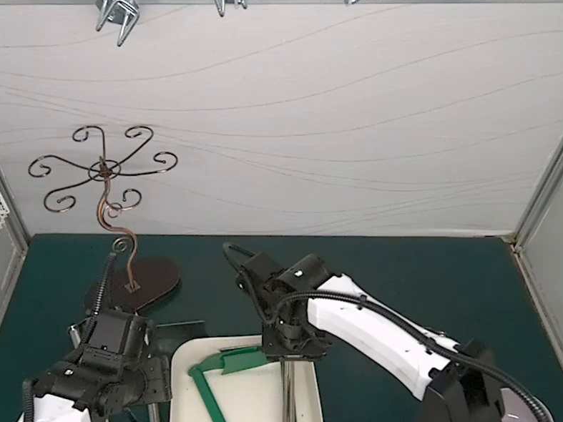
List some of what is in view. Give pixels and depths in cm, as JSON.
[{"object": "brown metal hook stand", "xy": [122, 288], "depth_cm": 111.9}, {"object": "metal clamp hook", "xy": [116, 3], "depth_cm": 77.7}]
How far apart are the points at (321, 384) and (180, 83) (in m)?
0.606
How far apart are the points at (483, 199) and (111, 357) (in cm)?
93.7
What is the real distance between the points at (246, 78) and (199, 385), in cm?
57.1
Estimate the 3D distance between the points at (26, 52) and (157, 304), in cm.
52.5
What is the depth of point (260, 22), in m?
0.885
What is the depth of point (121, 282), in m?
1.116
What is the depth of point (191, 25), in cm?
88.8
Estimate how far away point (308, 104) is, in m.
1.004
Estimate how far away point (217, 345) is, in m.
0.980
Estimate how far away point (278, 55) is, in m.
0.928
